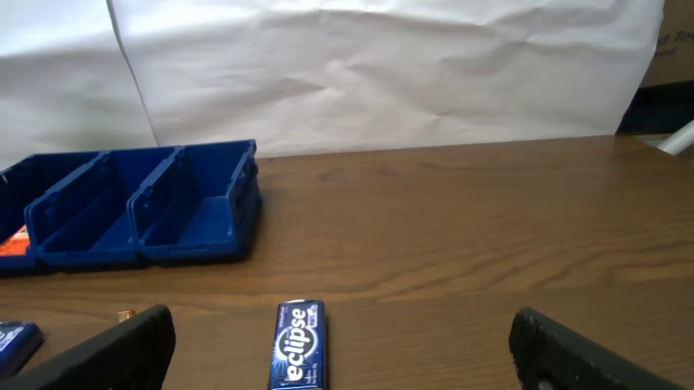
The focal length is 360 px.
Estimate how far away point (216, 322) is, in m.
0.315
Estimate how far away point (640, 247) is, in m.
0.372
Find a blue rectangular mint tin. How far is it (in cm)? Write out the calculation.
Position in the image: (297, 367)
Endpoints: (273, 345), (325, 345)
Size in the image = 325 - 273 = 52 px
True size ~ 3.9 cm
Distance = focal length * true size / size in the image = 360 * 3.9 / 52 = 27.0 cm
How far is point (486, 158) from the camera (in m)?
0.579
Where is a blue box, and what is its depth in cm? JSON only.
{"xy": [196, 199], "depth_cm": 48.1}
